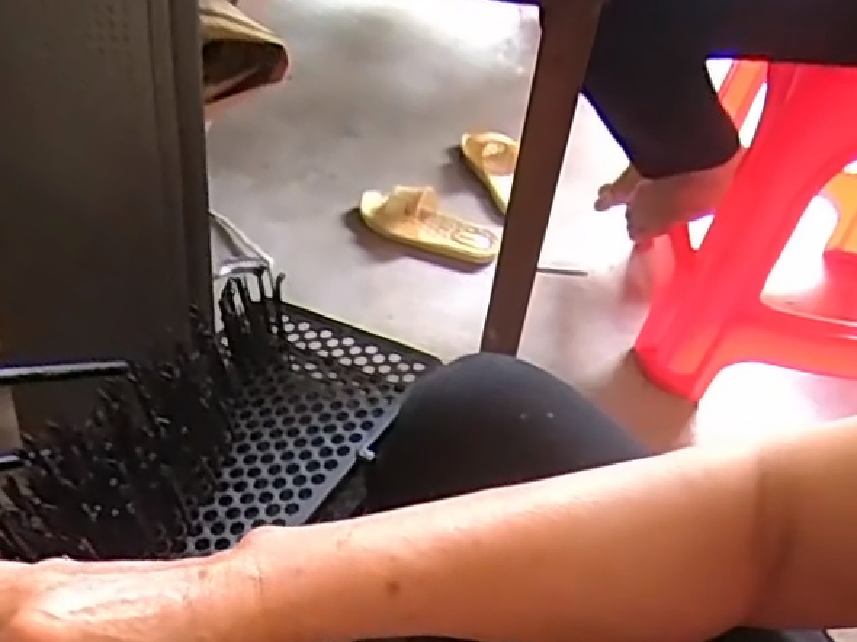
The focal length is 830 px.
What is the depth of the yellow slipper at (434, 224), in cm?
128.6
